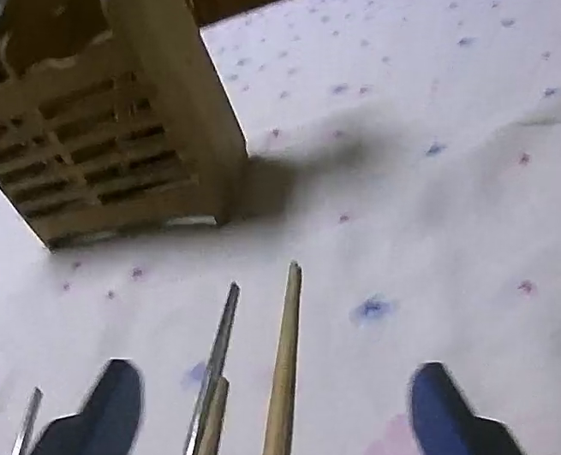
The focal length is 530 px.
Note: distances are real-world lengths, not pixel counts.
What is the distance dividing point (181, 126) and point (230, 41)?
305 millimetres

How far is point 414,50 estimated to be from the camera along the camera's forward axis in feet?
1.170

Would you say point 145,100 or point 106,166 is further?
point 106,166

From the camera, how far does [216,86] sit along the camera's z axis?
29.1cm

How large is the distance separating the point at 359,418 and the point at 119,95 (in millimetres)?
179

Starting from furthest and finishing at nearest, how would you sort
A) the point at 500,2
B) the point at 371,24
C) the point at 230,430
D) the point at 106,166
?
the point at 371,24, the point at 500,2, the point at 106,166, the point at 230,430

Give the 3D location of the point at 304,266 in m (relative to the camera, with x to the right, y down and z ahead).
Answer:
(0.011, 0.017, 0.234)

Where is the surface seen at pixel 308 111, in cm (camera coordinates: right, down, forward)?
(1.9, -7.6, 34.1)

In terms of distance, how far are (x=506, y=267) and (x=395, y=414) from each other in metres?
0.072

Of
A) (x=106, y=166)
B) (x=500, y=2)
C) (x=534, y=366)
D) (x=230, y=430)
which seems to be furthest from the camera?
(x=500, y=2)

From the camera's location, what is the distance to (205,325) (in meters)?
0.228

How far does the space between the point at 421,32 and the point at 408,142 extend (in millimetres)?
153

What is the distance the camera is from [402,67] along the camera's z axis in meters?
0.343

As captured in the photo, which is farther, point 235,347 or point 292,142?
point 292,142

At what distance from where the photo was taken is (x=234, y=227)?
0.276 m

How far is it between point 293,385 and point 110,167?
15.8 centimetres

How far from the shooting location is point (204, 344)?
0.220 metres

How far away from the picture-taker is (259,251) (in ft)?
0.829

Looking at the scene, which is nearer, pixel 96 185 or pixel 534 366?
pixel 534 366

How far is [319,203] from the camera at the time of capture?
263 millimetres

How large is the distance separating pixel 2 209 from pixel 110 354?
0.262 meters

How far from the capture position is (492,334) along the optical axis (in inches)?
6.73

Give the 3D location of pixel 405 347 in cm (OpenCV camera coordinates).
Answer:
(4.5, 4.3, 18.1)
